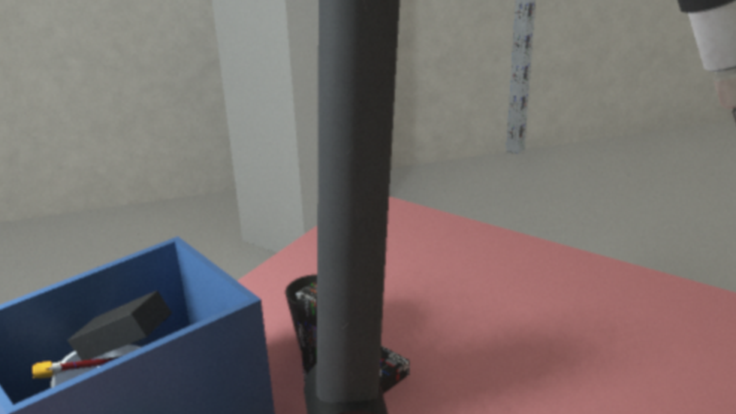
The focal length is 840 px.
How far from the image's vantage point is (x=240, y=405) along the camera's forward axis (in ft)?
3.276

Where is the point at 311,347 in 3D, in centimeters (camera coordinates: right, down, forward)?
(-7.1, 17.8, 104.9)

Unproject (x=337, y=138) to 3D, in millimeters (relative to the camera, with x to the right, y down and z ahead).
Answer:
(-26, -57, 710)

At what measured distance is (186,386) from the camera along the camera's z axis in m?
0.932

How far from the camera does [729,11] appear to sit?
763mm

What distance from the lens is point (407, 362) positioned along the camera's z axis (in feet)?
3.800

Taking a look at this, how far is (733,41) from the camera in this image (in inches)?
30.37

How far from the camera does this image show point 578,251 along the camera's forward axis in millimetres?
1454

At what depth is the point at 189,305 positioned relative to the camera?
112.7 cm

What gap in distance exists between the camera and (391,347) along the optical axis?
123.1 centimetres

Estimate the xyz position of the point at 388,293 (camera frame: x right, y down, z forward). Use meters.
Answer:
(0.032, 0.141, 1.357)

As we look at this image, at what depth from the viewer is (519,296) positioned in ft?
4.392
